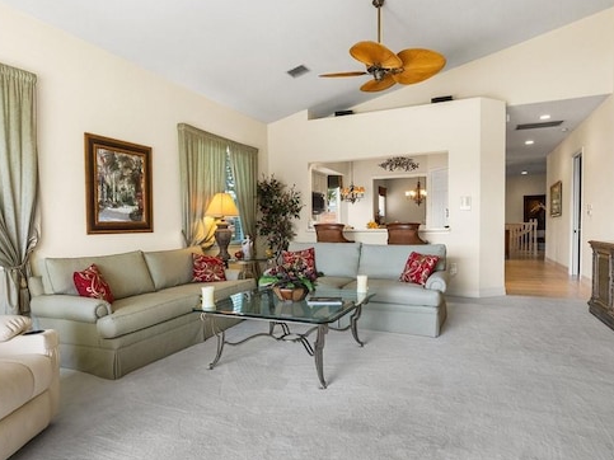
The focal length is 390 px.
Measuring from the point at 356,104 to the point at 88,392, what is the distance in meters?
6.07

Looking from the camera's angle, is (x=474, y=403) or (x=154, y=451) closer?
(x=154, y=451)

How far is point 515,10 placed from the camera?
5.07 m

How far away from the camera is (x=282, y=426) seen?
7.01 ft

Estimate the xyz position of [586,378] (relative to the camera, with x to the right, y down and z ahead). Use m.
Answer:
(2.00, 1.06, 2.74)

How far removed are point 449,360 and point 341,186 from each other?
771 centimetres

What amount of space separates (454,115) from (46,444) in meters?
6.07

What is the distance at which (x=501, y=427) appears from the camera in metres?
2.09

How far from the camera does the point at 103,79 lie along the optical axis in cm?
405

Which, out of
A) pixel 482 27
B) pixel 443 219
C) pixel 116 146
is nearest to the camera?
pixel 116 146

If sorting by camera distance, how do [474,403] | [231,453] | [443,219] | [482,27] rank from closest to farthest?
1. [231,453]
2. [474,403]
3. [482,27]
4. [443,219]

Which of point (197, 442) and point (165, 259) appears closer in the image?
point (197, 442)

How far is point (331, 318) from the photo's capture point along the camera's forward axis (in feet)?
8.86

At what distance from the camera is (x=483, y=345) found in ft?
11.5

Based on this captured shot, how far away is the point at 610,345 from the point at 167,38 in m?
5.20

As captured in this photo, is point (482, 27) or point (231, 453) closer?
point (231, 453)

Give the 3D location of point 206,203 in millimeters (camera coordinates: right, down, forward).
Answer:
(-1408, -362, 5459)

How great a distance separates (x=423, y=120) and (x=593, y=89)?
2357mm

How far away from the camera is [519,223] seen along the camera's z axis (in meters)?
13.3

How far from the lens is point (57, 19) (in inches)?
138

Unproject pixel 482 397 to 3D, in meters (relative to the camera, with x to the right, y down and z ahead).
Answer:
(1.13, 1.08, 2.47)

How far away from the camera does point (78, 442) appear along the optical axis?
6.55ft

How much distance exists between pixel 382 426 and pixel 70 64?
4.10 m
